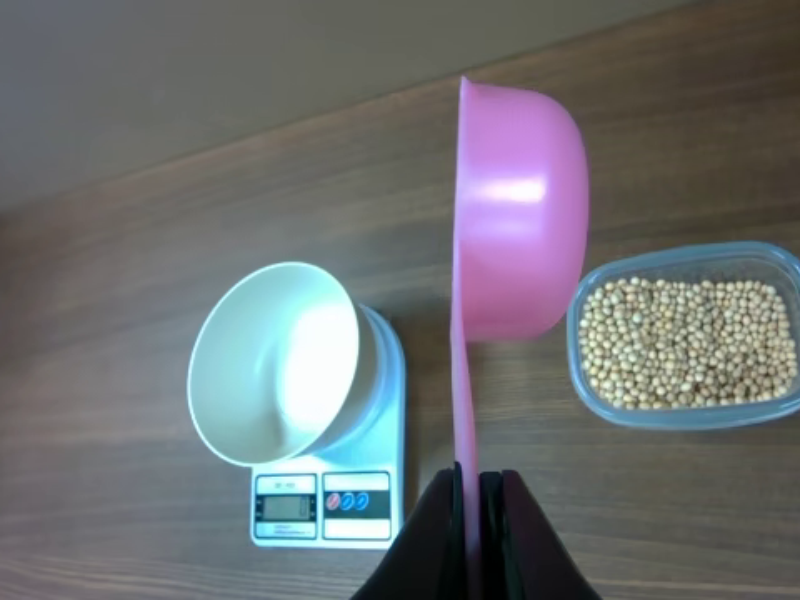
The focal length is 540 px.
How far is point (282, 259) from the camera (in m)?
0.603
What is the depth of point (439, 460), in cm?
46.1
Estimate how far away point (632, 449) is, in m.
0.411
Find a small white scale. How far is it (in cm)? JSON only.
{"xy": [327, 494], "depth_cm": 46.7}
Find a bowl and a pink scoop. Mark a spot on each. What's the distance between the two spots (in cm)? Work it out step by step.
Bowl: at (730, 260), depth ~ 36.7 cm
Pink scoop: at (515, 199), depth ~ 10.4 cm
Offset in the image plane ~ 16.5 cm
Depth offset = 36.7 - 10.4 = 26.3 cm
Distance = sqrt(offset in the image plane**2 + depth offset**2) = sqrt(16.5**2 + 26.3**2) = 31.0 cm
